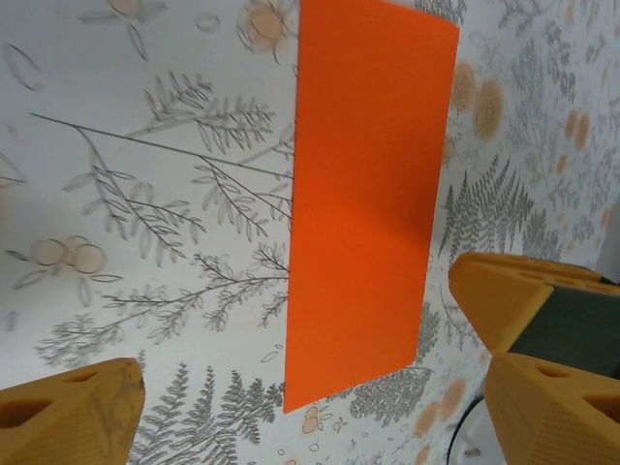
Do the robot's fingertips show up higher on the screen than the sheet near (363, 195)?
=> no
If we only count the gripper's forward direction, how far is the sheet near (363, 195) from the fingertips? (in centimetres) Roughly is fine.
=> 11 centimetres
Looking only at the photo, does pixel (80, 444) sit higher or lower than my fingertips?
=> lower
